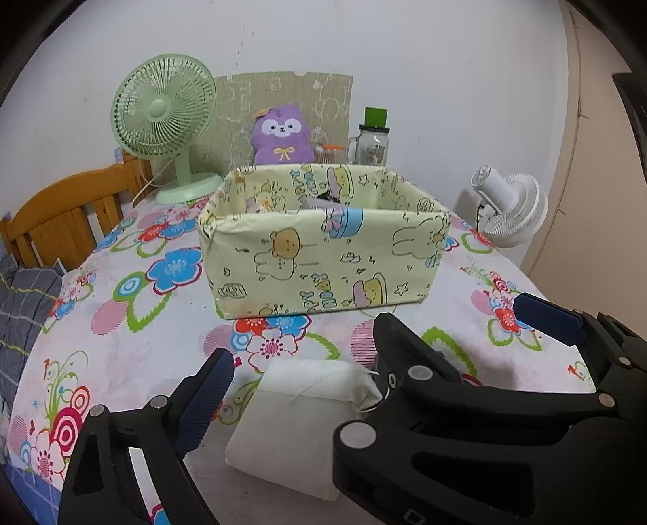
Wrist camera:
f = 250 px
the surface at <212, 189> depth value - 47.5 cm
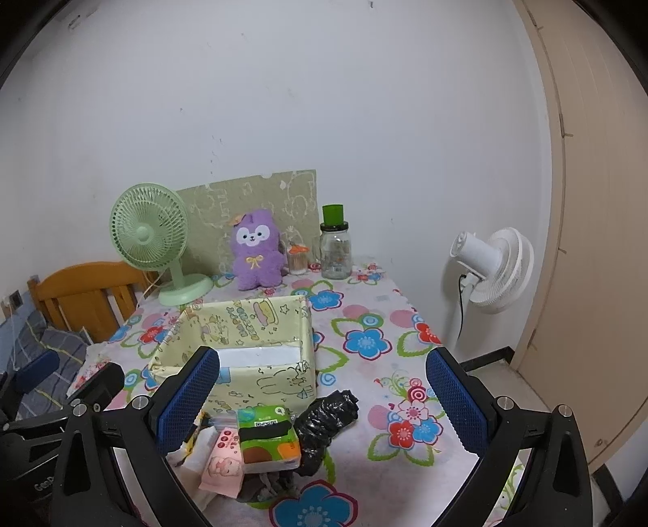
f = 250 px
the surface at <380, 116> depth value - 60.7 cm
